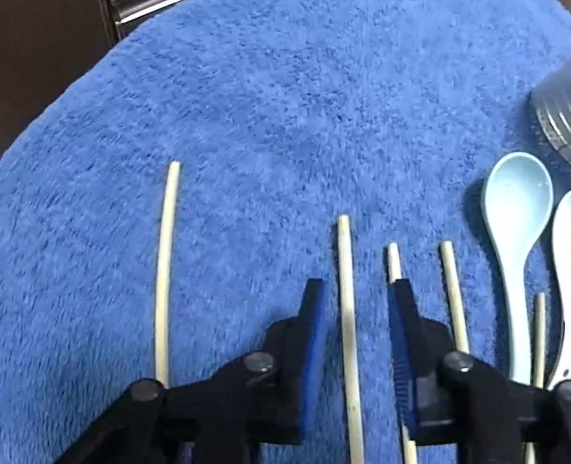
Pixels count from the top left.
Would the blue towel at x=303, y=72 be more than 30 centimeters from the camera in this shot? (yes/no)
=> no
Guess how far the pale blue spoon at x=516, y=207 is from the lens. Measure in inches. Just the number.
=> 6.8
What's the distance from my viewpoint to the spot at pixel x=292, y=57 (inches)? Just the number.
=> 7.4
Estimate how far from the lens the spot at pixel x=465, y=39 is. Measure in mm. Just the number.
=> 219
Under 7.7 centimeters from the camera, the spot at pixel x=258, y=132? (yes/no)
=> no
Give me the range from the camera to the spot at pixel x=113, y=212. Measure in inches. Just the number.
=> 6.2
